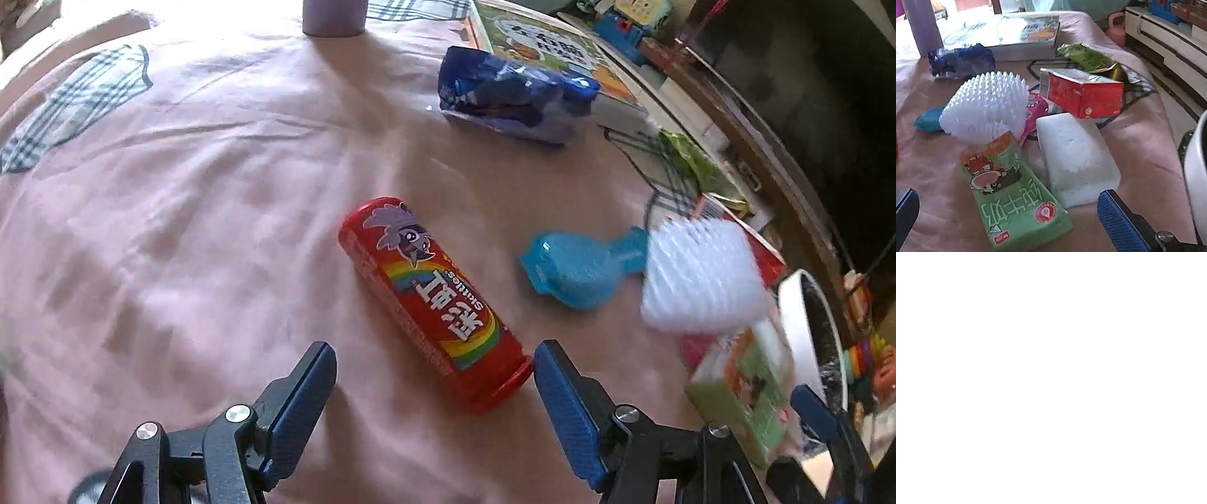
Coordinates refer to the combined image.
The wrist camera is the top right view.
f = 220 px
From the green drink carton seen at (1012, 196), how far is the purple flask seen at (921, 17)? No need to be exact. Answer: 0.44m.
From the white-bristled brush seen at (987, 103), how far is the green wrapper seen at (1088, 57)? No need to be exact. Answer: 0.17m.
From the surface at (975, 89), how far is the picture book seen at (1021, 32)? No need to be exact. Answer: 0.24m.
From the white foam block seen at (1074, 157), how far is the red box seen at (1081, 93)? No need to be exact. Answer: 0.05m.
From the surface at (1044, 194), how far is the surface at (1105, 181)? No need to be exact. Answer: 0.04m.
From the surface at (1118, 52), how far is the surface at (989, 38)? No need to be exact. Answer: 0.23m.
